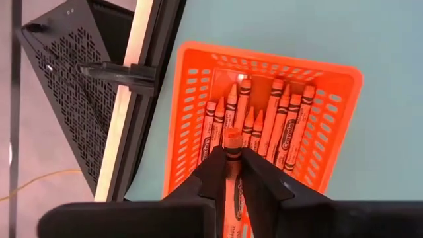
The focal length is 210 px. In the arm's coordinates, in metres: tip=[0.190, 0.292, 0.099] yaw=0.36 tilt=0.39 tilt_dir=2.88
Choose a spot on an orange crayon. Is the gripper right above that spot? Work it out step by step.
Orange crayon: pixel (232, 141)
Where the gripper would land: (255, 131)
Error right in the picture ≈ 0.002 m
Error up in the picture ≈ 0.012 m (as if seen from straight overhead; perspective puts the point's pixel below the landing spot)
Picture right, in the arm's axes = (cos(yaw), sin(yaw)) = (cos(0.36), sin(0.36)) = (0.936, 0.352)
Picture up, in the arm's axes = (-sin(yaw), cos(yaw)) = (-0.352, 0.936)
Move = error right × picture right + error up × picture up = 0.002 × (0.936, 0.352) + 0.012 × (-0.352, 0.936) = (-0.002, 0.012) m
Goal = tip + move = (0.190, 0.292) + (-0.002, 0.012) = (0.188, 0.304) m
Distance to move = √((-0.002)² + 0.012²) = 0.012 m
Lined up (within 0.02 m)? 0.012 < 0.02, so yes
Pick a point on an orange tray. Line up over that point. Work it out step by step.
Orange tray: pixel (330, 73)
Where the gripper would land: (255, 131)
Error right in the picture ≈ 0.049 m
Error up in the picture ≈ 0.045 m
Picture right, in the arm's axes = (cos(yaw), sin(yaw)) = (cos(0.36), sin(0.36)) = (0.936, 0.352)
Picture up, in the arm's axes = (-sin(yaw), cos(yaw)) = (-0.352, 0.936)
Move = error right × picture right + error up × picture up = 0.049 × (0.936, 0.352) + 0.045 × (-0.352, 0.936) = (0.030, 0.059) m
Goal = tip + move = (0.190, 0.292) + (0.030, 0.059) = (0.220, 0.351) m
Distance to move = √(0.030² + 0.059²) = 0.066 m
Lined up before the move (within 0.02 m)? 0.066 ≥ 0.02, so no
